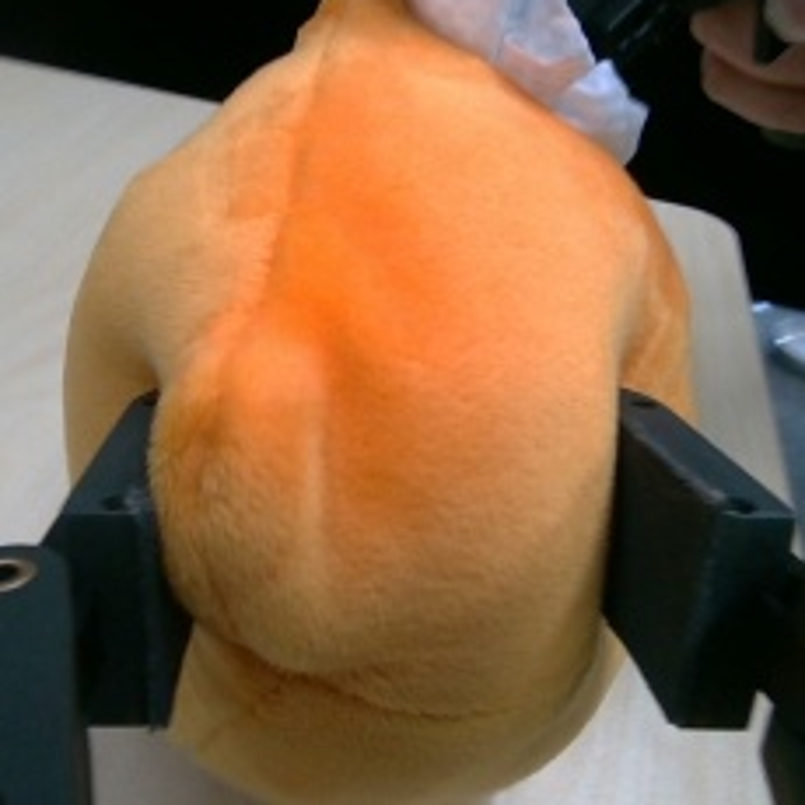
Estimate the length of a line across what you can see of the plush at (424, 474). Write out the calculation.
True size ≈ 7.8 cm
Endpoints: (106, 226), (597, 609)
Size in pixels = √((597 - 106)² + (609 - 226)²) = 623 px
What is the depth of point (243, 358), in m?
0.080
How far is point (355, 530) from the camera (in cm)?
7.6
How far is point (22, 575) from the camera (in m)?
0.066
